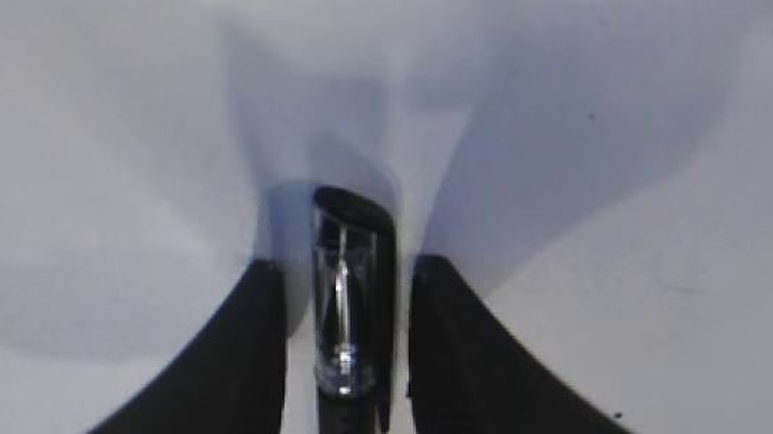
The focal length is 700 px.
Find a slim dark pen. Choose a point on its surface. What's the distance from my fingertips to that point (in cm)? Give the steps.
Where the fingertips would meet: at (343, 279), depth ≈ 12.1 cm
Slim dark pen: at (355, 259), depth ≈ 10.9 cm
Forward = object depth - fingertip depth = 10.9 - 12.1 = -1.2 cm
Right of the fingertips ≈ 0.2 cm
Down from the fingertips ≈ -0.6 cm
Total distance = √(forward² + right² + down²) = √((-1.2)² + 0.2² + (-0.6)²) = 1.4 cm
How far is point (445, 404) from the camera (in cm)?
8.9
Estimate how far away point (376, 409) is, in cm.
12.4
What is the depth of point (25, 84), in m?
0.107
